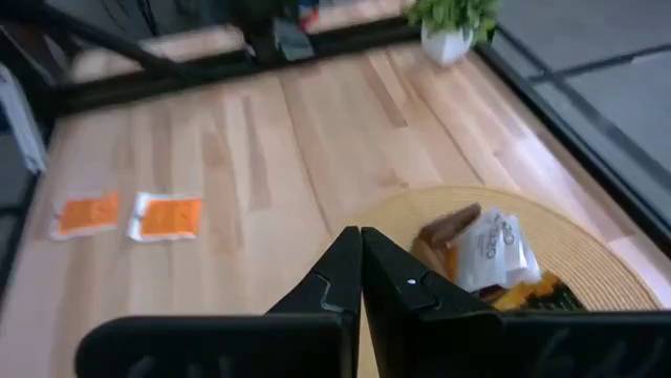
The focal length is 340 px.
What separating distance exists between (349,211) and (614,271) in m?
0.296

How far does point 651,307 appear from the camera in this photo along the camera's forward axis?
33.8 centimetres

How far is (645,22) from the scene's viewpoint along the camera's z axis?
2.146 meters

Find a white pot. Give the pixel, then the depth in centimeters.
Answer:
[449,40], 53.9 centimeters

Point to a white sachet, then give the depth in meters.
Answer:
(498, 252), 0.304 meters

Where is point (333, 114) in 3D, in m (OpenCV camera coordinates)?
(0.001, -0.112, 0.534)

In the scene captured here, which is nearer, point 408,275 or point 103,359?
point 103,359

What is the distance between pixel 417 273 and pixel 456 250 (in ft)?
0.919

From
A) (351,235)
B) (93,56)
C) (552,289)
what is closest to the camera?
(351,235)

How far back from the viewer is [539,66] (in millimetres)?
1944

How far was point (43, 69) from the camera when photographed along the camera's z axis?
533mm

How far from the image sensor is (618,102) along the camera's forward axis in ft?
5.705

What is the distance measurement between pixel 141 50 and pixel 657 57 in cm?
263.8

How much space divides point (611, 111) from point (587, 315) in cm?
220.9

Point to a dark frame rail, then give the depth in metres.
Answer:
(157,58), 0.542 metres

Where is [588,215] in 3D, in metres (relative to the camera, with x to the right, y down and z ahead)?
(0.308, 0.036, 0.404)

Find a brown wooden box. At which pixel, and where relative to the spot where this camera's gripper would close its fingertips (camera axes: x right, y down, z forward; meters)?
[446,229], offset (0.102, 0.024, 0.229)

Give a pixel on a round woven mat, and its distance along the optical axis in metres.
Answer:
[587, 252], 0.376 metres

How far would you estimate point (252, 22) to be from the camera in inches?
21.19

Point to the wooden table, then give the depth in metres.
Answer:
(315, 147), 0.496 metres

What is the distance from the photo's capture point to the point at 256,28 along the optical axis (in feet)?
1.816

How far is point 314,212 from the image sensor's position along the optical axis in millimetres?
431

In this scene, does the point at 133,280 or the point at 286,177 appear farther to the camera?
the point at 286,177
